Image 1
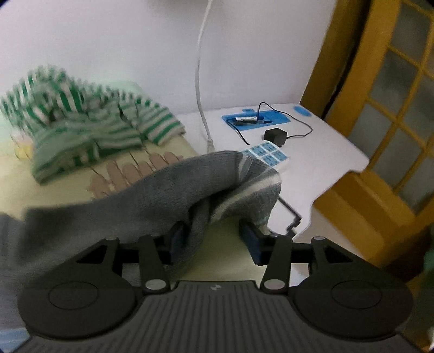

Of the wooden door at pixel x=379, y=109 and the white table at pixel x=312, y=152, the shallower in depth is the white table.
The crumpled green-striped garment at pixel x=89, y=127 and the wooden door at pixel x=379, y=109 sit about 1283 millimetres from each other.
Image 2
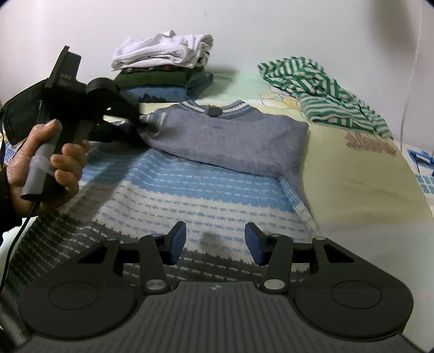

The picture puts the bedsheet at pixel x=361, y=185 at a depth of 231 millimetres.
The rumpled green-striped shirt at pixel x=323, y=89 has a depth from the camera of 407 millimetres.
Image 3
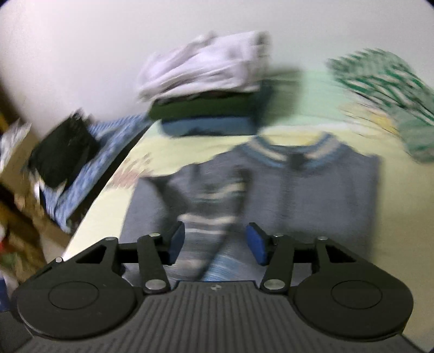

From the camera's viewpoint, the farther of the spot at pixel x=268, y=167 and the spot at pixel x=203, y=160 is the spot at pixel x=203, y=160.
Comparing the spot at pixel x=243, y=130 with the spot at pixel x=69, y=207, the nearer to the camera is the spot at pixel x=243, y=130.
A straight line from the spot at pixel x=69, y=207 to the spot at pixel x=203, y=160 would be 392 millimetres long.
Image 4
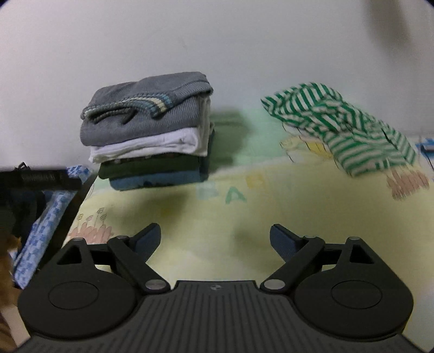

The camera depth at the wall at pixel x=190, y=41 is 405 millimetres.
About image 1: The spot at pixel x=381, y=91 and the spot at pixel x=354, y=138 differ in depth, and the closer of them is the spot at pixel x=381, y=91.
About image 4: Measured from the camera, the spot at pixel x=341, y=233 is 228 millimetres away.
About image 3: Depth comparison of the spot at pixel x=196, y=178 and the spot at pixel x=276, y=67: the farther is the spot at pixel x=276, y=67.
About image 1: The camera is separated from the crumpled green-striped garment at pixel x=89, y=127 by 237 millimetres.
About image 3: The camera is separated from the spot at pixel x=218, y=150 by 333 millimetres.
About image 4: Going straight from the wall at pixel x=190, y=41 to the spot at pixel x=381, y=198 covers 515 millimetres.
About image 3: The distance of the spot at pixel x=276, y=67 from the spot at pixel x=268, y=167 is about 337 millimetres.
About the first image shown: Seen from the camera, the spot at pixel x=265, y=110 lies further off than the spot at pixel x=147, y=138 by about 499 millimetres.
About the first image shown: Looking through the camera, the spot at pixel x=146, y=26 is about 367 millimetres away.
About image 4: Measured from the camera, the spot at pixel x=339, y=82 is 446 millimetres away.
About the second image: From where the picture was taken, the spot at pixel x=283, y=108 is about 404 millimetres away.
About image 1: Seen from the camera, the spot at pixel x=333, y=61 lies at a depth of 959 millimetres.
